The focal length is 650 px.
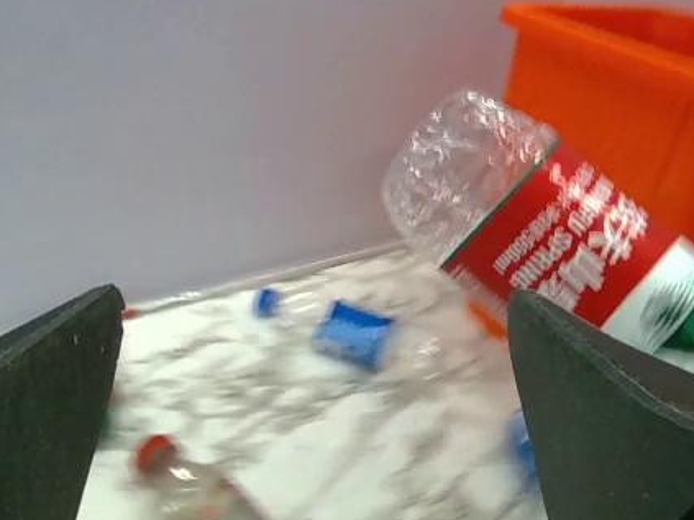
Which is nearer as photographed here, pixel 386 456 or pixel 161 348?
pixel 386 456

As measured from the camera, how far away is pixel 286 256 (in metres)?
0.86

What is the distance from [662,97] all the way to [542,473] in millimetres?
497

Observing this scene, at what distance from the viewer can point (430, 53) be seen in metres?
0.81

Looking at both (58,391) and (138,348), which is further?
(138,348)

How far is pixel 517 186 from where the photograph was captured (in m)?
0.22

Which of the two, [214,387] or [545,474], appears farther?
[214,387]

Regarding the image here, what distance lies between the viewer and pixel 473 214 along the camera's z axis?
22.7 cm

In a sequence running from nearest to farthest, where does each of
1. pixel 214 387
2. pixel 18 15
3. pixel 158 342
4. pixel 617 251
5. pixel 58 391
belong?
pixel 58 391
pixel 617 251
pixel 18 15
pixel 214 387
pixel 158 342

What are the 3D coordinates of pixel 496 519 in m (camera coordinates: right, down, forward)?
(0.130, 0.226, 0.574)

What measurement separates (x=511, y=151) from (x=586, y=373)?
135 millimetres

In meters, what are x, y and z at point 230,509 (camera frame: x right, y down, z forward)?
(-0.087, 0.186, 0.490)

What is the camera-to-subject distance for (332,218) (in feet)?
2.85

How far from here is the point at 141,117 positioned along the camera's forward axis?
653 millimetres

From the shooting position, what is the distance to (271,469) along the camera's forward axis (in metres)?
0.59

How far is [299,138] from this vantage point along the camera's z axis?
30.45 inches

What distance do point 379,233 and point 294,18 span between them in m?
0.35

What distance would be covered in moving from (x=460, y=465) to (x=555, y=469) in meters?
0.53

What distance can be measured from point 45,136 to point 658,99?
0.56 m

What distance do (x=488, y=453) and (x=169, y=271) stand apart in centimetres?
41.4

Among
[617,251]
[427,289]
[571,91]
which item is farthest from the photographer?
[427,289]

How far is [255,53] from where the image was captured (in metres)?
0.68

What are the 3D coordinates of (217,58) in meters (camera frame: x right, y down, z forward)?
(-0.136, -0.212, 0.663)
